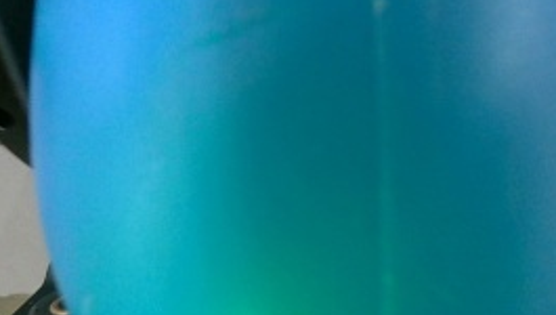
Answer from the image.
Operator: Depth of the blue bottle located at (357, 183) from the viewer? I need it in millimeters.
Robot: Looks like 45 millimeters.
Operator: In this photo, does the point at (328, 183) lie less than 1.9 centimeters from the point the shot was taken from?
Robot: no
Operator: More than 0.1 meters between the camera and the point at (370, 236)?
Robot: no
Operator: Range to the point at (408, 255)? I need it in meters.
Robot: Around 0.045 meters.
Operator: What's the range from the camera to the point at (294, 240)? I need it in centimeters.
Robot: I'd say 4.5 centimeters.
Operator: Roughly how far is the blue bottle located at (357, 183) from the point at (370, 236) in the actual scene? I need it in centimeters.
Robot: Close to 0.5 centimeters.
